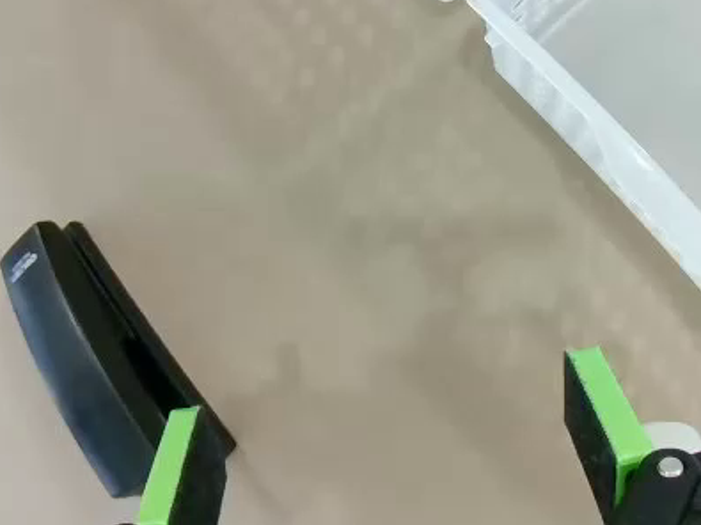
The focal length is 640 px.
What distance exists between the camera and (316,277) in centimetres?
25.2

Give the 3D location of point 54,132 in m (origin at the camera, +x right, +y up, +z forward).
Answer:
(-0.139, 0.059, 0.276)

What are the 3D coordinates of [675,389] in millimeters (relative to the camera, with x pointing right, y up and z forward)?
(126, -52, 227)

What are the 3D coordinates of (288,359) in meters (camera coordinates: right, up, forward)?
(-0.025, -0.038, 0.253)

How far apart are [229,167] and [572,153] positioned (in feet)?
0.451

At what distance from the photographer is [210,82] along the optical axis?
0.263 metres

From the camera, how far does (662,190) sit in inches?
6.29

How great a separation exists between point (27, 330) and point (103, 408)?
47 mm

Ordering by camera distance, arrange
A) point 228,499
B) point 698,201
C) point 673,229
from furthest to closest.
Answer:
point 228,499 > point 698,201 > point 673,229

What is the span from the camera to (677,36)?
22.7 centimetres

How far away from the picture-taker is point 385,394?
247 millimetres

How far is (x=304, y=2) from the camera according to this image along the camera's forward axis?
0.257m

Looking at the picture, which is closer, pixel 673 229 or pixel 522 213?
pixel 673 229

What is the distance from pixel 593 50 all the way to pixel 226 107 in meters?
0.152

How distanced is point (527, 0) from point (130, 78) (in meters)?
0.173

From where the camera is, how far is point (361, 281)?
0.818 feet

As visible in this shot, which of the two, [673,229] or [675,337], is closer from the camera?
[673,229]

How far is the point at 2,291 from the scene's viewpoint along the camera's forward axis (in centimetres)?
27.8

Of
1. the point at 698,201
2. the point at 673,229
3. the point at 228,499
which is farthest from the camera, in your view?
the point at 228,499

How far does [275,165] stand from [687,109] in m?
0.168

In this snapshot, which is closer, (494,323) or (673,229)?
(673,229)

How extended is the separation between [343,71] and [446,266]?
0.089 meters

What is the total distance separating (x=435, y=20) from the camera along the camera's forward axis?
0.247 m
